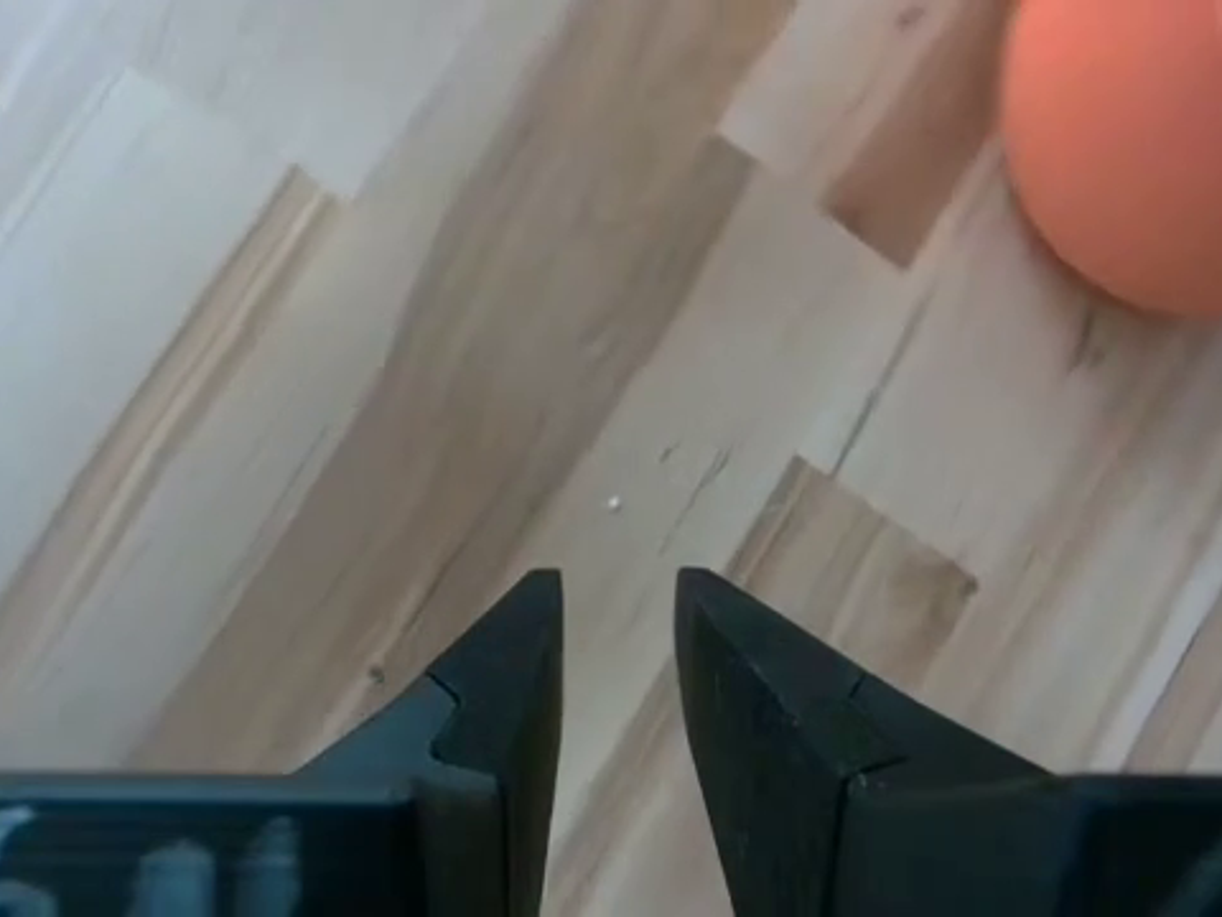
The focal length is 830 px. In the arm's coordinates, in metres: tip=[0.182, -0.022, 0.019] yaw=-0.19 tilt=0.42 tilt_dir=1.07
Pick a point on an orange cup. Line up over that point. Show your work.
Orange cup: at (1144, 72)
Spot straight below the gripper: (587, 585)
Offset right in the image ~ 0.068 m
Offset up in the image ~ 0.070 m
Image right, in the arm's axes = (cos(yaw), sin(yaw)) = (cos(-0.19), sin(-0.19)) = (0.982, -0.189)
Image up, in the arm's axes = (-sin(yaw), cos(yaw)) = (0.189, 0.982)
Move = offset right * image right + offset up * image up = 0.068 * (0.982, -0.189) + 0.070 * (0.189, 0.982) = (0.080, 0.056) m
New position = tip + move = (0.182, -0.022) + (0.080, 0.056) = (0.262, 0.034) m
Distance to move = sqrt(0.080**2 + 0.056**2) = 0.098 m
Lined up before the move (within 0.02 m)? 0.098 >= 0.02, so no
